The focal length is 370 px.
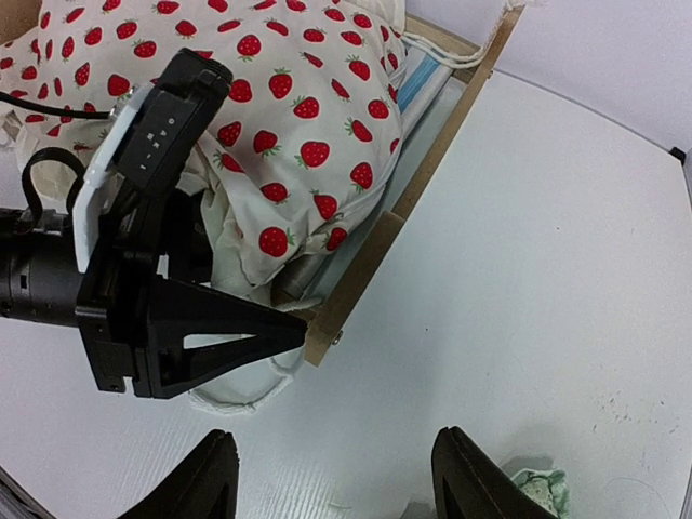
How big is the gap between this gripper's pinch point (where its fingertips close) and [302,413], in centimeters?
20.0

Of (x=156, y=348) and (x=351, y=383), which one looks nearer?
(x=156, y=348)

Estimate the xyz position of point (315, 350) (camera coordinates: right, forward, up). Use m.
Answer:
(-0.014, 0.223, -0.056)

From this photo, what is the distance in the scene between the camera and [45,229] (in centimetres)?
14.0

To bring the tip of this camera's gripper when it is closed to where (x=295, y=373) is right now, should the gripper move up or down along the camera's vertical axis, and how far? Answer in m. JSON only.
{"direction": "down", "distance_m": 0.040}

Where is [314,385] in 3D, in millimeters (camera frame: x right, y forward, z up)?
(-19, 288, -101)

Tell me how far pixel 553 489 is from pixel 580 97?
53.1 cm

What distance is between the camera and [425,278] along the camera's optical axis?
32.7cm

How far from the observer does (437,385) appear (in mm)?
289

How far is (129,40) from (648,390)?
1.851ft

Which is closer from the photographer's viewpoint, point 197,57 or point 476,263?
point 197,57

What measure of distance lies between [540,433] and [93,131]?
1.388 ft

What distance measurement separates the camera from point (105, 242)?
14.0 centimetres

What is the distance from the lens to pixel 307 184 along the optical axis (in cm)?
21.2

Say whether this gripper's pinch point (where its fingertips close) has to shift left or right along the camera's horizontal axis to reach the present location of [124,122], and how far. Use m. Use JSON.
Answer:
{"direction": "left", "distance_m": 0.071}

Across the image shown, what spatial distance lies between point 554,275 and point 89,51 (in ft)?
1.48

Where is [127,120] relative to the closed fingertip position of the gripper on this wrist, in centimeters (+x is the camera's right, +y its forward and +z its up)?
(-7.0, 1.1, 9.9)

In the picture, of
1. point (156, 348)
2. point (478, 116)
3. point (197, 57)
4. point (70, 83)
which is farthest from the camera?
point (478, 116)

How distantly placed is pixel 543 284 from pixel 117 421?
41.7 centimetres

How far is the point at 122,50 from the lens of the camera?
8.11 inches

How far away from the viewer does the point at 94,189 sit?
4.60 inches

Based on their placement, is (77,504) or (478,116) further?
(478,116)

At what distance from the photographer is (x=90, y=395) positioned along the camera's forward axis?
27.6 centimetres

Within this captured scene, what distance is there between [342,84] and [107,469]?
1.212 feet

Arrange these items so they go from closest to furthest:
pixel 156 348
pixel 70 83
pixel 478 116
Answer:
pixel 156 348
pixel 70 83
pixel 478 116

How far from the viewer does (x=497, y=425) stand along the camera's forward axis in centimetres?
27.4

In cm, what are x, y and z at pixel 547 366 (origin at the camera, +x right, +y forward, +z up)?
(19.1, 29.3, -9.6)
